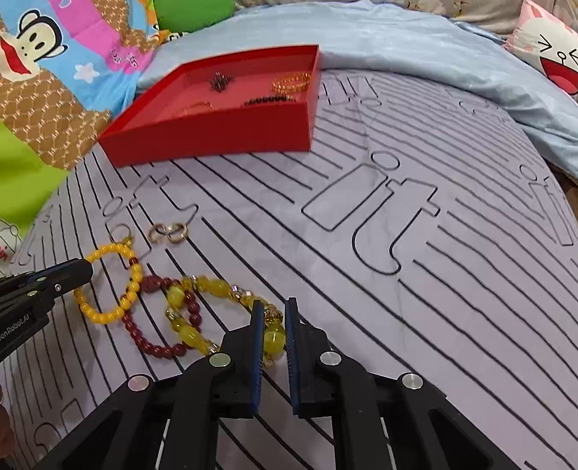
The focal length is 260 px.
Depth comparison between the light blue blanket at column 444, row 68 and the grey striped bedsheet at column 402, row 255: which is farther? The light blue blanket
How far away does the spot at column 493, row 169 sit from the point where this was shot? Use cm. 19.8 centimeters
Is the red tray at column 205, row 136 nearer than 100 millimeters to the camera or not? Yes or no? No
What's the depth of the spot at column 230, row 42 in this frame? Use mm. 457 millimeters
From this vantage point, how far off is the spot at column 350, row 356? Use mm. 128 millimeters
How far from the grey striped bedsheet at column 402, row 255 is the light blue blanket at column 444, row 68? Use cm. 36.8 centimeters
